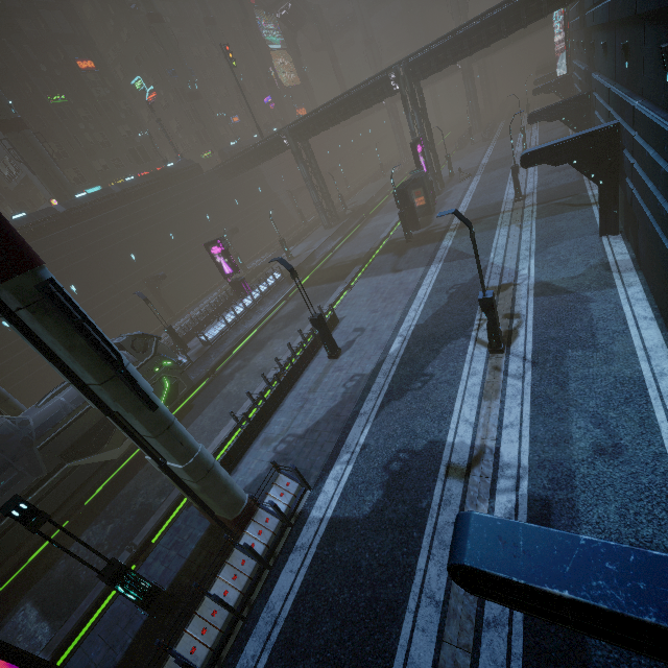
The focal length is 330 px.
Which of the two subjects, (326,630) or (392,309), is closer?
(326,630)

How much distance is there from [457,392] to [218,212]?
42.6m

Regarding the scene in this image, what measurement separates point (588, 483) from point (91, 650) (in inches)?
554

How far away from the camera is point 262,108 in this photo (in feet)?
222

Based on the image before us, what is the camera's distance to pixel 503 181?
98.7 feet

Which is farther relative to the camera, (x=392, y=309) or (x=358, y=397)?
(x=392, y=309)

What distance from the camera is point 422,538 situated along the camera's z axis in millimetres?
8422

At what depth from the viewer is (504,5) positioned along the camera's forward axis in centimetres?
2450

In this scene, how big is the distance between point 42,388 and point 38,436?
16.0 metres

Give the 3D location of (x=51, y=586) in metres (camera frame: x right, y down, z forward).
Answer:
(-11.42, 10.20, 13.52)

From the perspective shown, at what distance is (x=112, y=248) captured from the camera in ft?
110

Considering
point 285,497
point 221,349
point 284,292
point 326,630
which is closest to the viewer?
point 326,630

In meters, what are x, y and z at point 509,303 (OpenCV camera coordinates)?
(7.84, -1.37, 14.90)

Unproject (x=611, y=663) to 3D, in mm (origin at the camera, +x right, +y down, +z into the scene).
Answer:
(4680, 5561, 5641)

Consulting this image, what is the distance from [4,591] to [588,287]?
2748 cm

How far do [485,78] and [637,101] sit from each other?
250 ft

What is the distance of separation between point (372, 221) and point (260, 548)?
38.5 metres

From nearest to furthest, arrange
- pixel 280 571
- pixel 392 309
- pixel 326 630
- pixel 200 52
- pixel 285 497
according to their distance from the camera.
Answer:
pixel 326 630 < pixel 280 571 < pixel 285 497 < pixel 392 309 < pixel 200 52

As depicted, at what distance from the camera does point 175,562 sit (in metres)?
10.8

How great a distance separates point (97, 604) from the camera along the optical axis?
37.5 feet

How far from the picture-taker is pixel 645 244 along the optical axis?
12.3 meters

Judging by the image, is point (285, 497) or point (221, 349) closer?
point (285, 497)

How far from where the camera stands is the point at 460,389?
1192cm
